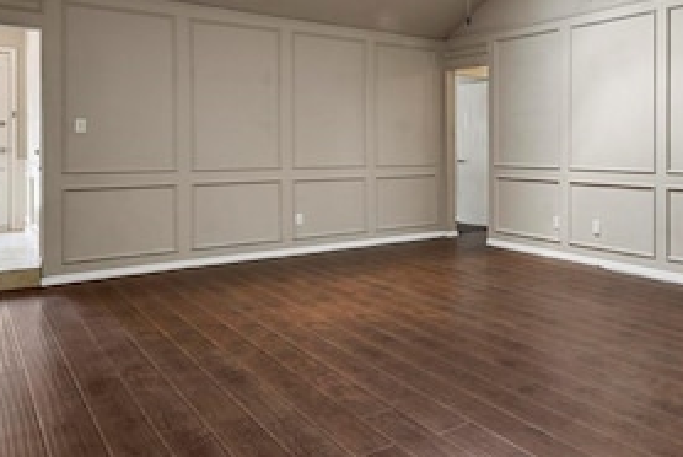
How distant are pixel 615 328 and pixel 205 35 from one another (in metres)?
4.45

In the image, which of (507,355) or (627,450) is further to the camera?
(507,355)

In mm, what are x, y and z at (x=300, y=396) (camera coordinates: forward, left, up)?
(3024, 124, -717)

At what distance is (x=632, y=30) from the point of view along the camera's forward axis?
15.3 feet

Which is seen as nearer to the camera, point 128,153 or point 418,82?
point 128,153

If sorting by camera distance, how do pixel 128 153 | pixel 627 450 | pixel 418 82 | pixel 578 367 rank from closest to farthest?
1. pixel 627 450
2. pixel 578 367
3. pixel 128 153
4. pixel 418 82

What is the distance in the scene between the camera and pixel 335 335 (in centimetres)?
389

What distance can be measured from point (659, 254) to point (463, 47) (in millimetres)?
3353

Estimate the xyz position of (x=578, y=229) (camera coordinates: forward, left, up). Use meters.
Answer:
(5.51, -2.20, -0.03)

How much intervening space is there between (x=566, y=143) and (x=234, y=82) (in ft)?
10.4

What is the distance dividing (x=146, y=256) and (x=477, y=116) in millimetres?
4599

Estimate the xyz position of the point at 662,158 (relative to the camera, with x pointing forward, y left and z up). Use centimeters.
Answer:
(456, -256, 54)

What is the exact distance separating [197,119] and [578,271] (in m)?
3.67

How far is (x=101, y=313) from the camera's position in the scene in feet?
15.8

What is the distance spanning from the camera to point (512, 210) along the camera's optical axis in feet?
20.9

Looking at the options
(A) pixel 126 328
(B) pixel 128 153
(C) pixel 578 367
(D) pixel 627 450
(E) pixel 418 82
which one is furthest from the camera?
(E) pixel 418 82

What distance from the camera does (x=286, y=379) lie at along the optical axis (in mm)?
3251

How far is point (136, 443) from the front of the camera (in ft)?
9.02

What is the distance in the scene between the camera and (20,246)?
23.6ft

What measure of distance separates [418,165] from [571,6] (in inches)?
105

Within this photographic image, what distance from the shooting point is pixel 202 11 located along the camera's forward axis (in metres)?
6.02

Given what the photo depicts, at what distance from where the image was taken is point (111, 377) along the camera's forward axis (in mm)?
3515

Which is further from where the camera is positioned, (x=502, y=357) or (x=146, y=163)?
(x=146, y=163)
